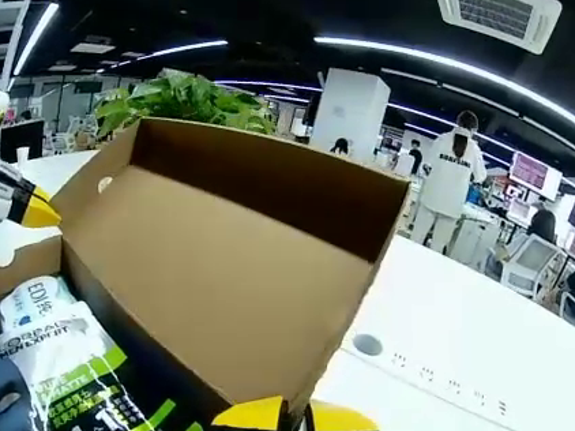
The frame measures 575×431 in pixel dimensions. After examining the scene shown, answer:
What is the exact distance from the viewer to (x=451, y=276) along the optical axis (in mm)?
624

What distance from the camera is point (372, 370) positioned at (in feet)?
0.919

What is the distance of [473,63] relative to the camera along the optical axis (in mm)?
2874

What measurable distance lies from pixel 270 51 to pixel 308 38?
3.285 ft

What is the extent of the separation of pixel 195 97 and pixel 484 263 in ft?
8.561

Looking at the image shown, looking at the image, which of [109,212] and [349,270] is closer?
[349,270]

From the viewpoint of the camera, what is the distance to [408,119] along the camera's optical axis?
5962 mm

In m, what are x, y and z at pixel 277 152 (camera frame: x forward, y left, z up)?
(0.208, 0.007, 0.047)

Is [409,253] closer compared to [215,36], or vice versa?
[409,253]

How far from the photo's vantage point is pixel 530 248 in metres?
1.648

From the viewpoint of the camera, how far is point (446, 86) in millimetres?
4410

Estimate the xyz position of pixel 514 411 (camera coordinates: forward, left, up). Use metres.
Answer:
(0.219, -0.302, -0.238)

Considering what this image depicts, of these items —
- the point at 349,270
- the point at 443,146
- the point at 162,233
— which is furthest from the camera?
the point at 443,146

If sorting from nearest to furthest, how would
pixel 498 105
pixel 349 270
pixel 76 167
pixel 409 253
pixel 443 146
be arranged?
pixel 349 270
pixel 409 253
pixel 76 167
pixel 443 146
pixel 498 105

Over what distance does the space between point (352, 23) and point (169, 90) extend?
3.804 meters

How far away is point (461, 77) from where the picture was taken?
3850mm

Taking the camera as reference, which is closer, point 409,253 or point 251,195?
point 251,195

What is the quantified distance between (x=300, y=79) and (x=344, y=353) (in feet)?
20.653

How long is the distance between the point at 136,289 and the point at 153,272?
0.72 inches

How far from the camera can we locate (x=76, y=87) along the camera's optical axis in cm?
496.4

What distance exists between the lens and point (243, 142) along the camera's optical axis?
22.2 cm

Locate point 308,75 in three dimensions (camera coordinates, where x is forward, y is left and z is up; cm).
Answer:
(569.1, -43.3, 305.1)

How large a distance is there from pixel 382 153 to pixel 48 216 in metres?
5.788
